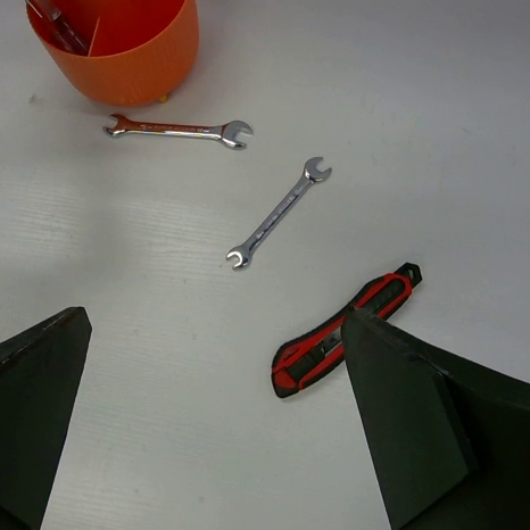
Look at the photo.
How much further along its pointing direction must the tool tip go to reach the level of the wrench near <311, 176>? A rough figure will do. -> 25 centimeters
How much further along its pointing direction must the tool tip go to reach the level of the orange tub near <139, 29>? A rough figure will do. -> 33 centimeters
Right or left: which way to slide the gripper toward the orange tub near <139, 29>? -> left
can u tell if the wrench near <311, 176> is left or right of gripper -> right
